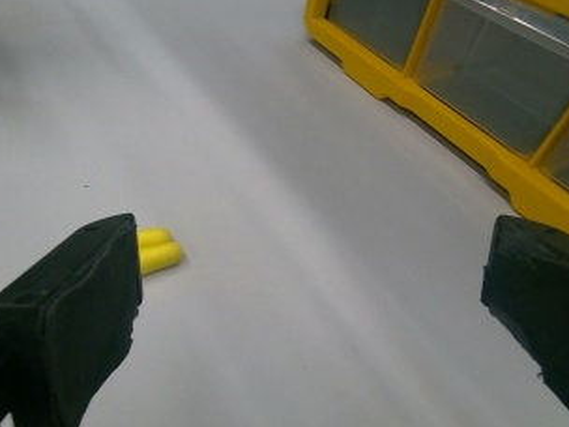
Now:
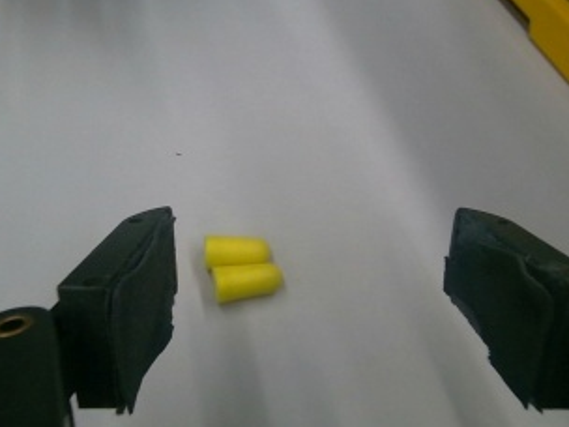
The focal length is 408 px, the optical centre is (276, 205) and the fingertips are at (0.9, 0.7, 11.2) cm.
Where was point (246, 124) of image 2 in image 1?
[138, 158]
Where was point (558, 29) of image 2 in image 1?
[359, 63]
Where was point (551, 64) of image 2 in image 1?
[362, 88]
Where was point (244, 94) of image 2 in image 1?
[132, 136]
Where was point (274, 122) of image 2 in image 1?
[160, 153]
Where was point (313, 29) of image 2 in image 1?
[178, 84]
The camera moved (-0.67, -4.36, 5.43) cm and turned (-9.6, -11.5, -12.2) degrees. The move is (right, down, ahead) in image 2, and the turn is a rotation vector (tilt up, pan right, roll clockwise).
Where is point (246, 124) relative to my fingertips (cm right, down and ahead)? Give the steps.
Same point in image 1: (138, 158)
Lens distortion: small
Without the rotation = (138, 158) rotated by (9.6, 11.5, 12.2) degrees = (241, 71)
Shift in y = 71 − 124 = -53 px
Pixels from centre = 71 − 205 = -134 px
Depth = (focal length × move down − pixels from centre × move ahead) ÷ shift = (408 × (-4.36) − (-134) × 5.43) ÷ (-53) = (-1778.88 − (-727.62)) ÷ (-53) = -1051.26 ÷ (-53) = 19.8 cm
Right of the camera = (x − centre x) × depth ÷ focal length = (246 − 276) × 19.8 ÷ 408 = -1.5 cm
Down from the camera = (y − centre y) × depth ÷ focal length = (124 − 205) × 19.8 ÷ 408 = -3.9 cm
Offset = (right, down, depth) − fingertips = (-1.5, -3.9, 19.8) − (0.9, 0.7, 11.2) = (-2.4, -4.6, 8.6) cm
Between the fingers? no
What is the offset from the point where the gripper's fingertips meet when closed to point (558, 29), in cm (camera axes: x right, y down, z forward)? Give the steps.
Same point in image 1: (359, 63)
Lens distortion: small
Without the rotation = (359, 63) rotated by (9.6, 11.5, 12.2) degrees = (501, 1)
Shift in x = 501 − 558 = -57 px
Pixels from centre = 501 − 276 = 225 px
Depth = (focal length × move right − pixels from centre × move ahead) ÷ shift = (408 × (-0.67) − 225 × 5.43) ÷ (-57) = (-273.36 − 1221.75) ÷ (-57) = -1495.11 ÷ (-57) = 26.2 cm
Right of the camera ≈ 18.4 cm
Down from the camera ≈ -11.4 cm
Offset = (right, down, depth) − fingertips = (18.4, -11.4, 26.2) − (0.9, 0.7, 11.2) = (17.5, -12.1, 15.0) cm
Between the fingers? no
